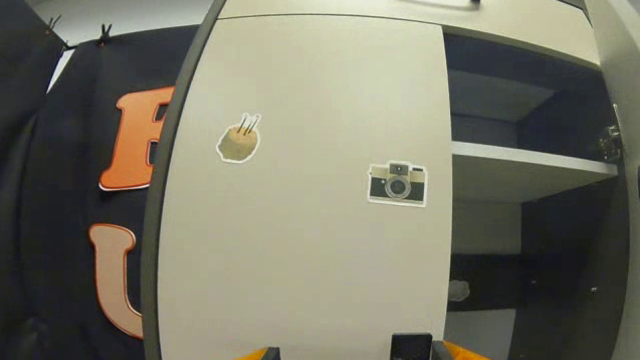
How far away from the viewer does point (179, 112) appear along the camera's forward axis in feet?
0.93

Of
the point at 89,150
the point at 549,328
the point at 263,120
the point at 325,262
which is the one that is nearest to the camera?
the point at 325,262

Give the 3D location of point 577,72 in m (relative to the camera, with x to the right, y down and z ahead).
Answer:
(0.330, -0.171, 0.300)

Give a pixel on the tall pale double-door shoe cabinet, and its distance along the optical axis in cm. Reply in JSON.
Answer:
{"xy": [302, 258], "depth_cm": 23.9}

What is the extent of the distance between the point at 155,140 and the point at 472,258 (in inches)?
28.41

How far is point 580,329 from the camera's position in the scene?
11.02 inches

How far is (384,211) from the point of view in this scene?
0.800 feet

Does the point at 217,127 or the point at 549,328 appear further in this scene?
the point at 549,328

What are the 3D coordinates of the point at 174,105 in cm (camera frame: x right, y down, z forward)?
(-14.3, -8.4, 28.4)

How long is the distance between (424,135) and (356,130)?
58mm

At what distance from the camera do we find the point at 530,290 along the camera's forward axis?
43.0 cm

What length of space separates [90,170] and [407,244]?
773mm

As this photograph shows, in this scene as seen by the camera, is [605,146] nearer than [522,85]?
Yes

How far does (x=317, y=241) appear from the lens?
0.24 m

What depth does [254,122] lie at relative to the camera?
27.4 centimetres

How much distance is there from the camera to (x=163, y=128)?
0.907 feet

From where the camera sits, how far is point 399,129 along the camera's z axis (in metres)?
0.26

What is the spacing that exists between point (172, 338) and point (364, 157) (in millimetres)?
243
